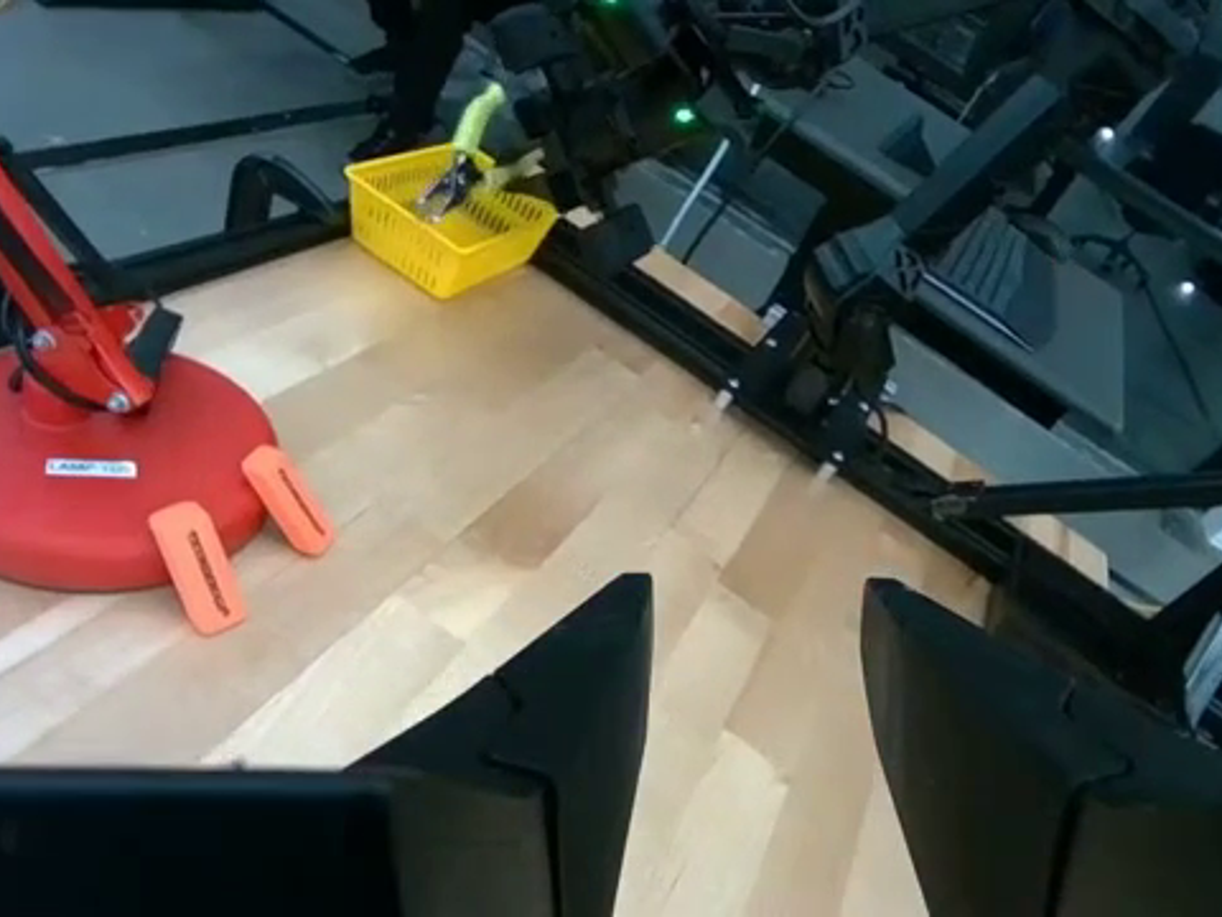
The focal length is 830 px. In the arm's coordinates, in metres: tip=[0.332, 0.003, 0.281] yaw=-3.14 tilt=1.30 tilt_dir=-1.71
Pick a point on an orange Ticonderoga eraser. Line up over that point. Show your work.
Orange Ticonderoga eraser: pixel (179, 523)
Spot straight below the gripper: below the image
Error right in the image ≈ -0.131 m
Error up in the image ≈ 0.197 m
Image right, in the arm's axes = (cos(yaw), sin(yaw)) = (cos(-3.14), sin(-3.14)) = (-1.000, -0.002)
Image up, in the arm's axes = (-sin(yaw), cos(yaw)) = (0.002, -1.000)
Move = error right * image right + error up * image up = -0.131 * (-1.000, -0.002) + 0.197 * (0.002, -1.000) = (0.131, -0.197) m
Target = tip + move = (0.332, 0.003) + (0.131, -0.197) = (0.463, -0.194) m
Length of the move = sqrt(0.131^2 + (-0.197)^2) = 0.237 m
Lined up before the move (within 0.02 m)? 0.237 >= 0.02, so no
